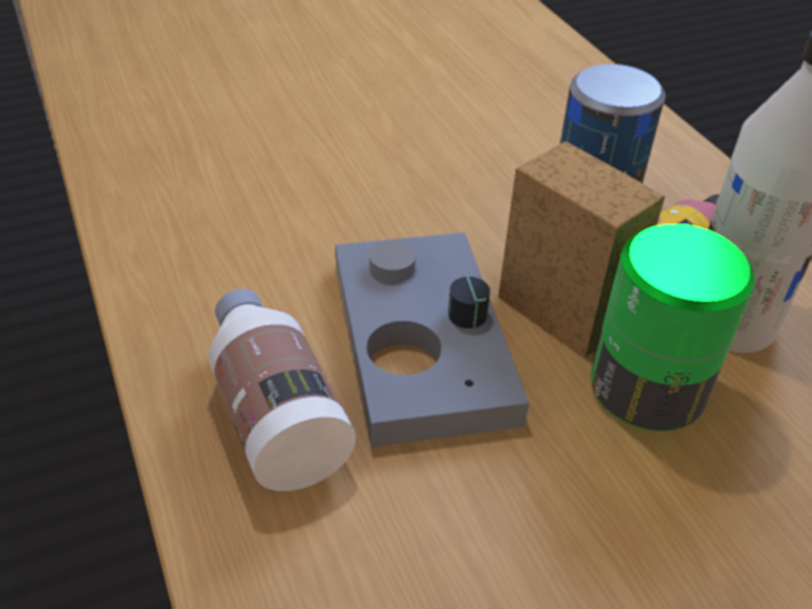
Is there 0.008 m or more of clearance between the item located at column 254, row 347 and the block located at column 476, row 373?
Yes
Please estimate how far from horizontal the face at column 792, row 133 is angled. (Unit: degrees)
65
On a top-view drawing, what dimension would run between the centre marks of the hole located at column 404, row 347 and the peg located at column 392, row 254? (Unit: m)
0.077
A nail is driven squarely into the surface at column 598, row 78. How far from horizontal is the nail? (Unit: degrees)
90
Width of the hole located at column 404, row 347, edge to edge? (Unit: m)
0.048
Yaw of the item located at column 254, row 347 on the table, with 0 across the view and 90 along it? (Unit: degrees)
65
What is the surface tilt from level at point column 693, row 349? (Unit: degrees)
90
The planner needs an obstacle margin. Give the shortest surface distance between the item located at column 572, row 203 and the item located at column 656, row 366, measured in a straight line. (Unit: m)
0.007
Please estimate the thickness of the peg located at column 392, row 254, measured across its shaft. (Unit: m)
0.033
